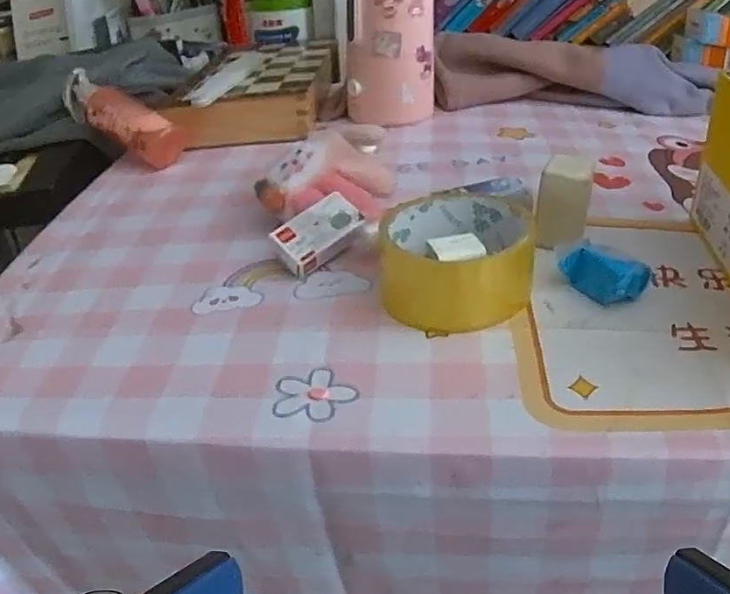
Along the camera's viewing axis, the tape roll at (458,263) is 32 cm out.
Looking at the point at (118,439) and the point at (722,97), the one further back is the point at (722,97).
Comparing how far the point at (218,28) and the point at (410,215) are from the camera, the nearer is the point at (410,215).
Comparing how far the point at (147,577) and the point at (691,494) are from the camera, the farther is the point at (147,577).
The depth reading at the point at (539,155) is 54 cm.
